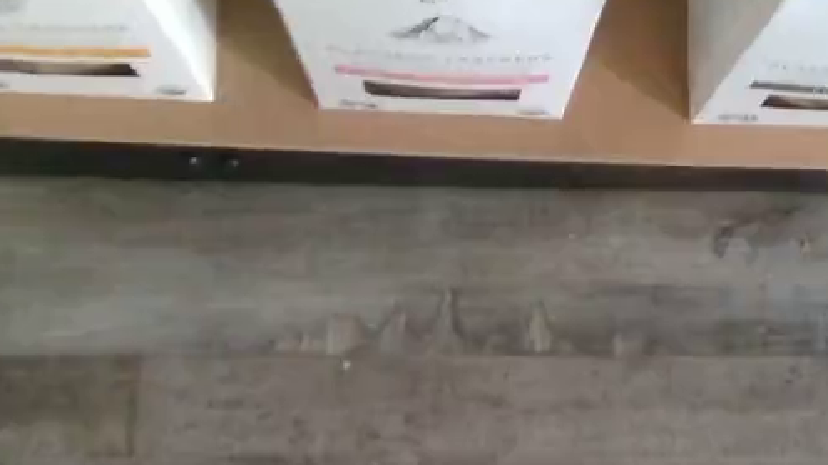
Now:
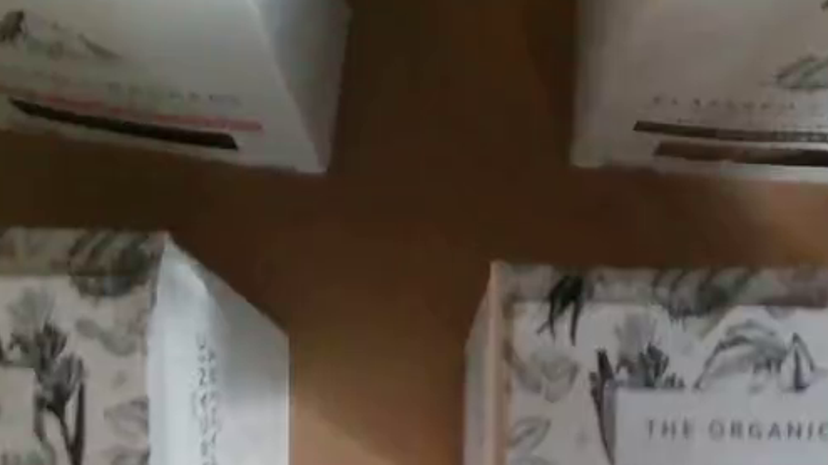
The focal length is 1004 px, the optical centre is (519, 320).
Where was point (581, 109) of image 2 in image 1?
out of view
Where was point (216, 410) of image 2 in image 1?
out of view
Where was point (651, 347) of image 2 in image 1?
out of view
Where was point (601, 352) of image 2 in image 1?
out of view
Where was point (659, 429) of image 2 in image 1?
out of view
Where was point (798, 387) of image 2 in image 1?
out of view
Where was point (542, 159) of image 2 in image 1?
out of view
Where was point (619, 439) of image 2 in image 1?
out of view
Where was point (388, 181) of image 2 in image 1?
out of view
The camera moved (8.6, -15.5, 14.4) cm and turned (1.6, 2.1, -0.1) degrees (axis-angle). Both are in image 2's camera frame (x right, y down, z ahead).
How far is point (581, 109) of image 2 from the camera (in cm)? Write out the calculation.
Same point in image 1: out of view, so can't triangulate
Depth by eye: about 35.6 cm
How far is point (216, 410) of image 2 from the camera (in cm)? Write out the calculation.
Same point in image 1: out of view, so can't triangulate
Depth by eye: about 20.8 cm
